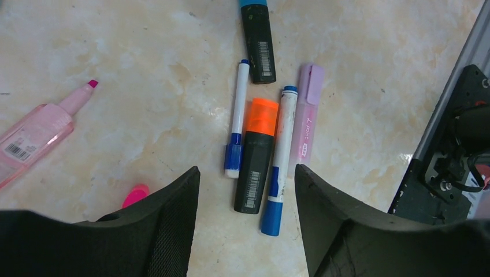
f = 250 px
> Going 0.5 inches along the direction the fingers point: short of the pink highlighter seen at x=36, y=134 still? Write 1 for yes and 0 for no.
1
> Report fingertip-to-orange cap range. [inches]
roughly 3.6 inches
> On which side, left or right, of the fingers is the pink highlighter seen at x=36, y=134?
Easy: left.
